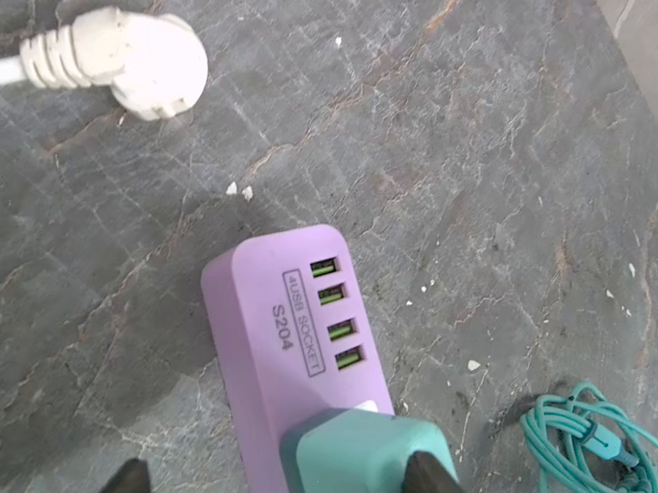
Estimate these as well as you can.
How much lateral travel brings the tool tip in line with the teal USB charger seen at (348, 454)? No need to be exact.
Approximately 2 cm to the right.
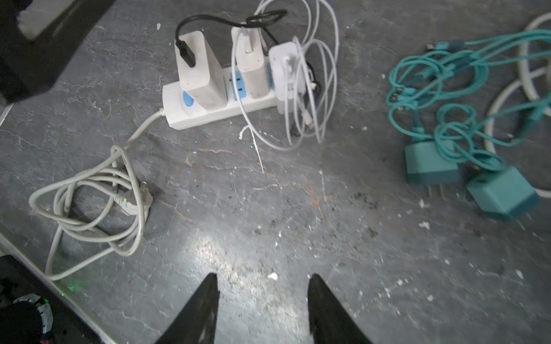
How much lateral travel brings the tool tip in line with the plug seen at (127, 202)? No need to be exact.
Approximately 17 cm to the left.
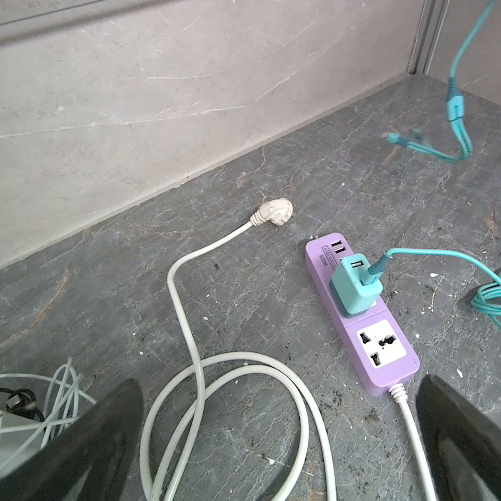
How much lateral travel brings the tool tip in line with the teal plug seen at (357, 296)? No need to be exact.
Approximately 7 cm to the right.
